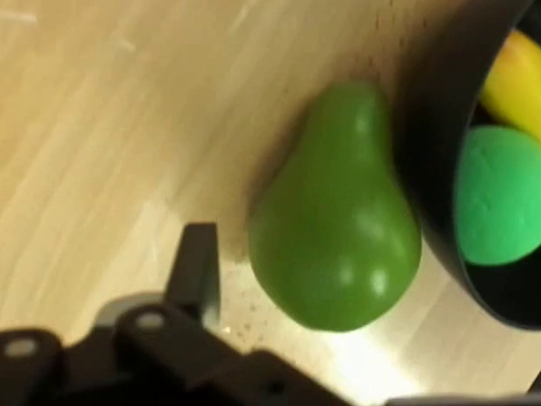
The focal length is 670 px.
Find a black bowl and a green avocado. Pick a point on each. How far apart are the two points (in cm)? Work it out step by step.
Black bowl: pixel (526, 290), depth: about 30.0 cm
Green avocado: pixel (333, 232), depth: about 24.3 cm
Difference in the image plane: about 9.3 cm
Depth difference = 30.0 - 24.3 = 5.7 cm
Straight-line distance = sqrt(difference in the image plane^2 + depth difference^2) = sqrt(9.3^2 + 5.7^2) = 10.9 cm
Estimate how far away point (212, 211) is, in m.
0.26
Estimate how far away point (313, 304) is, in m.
0.25
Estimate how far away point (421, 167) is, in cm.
25.5
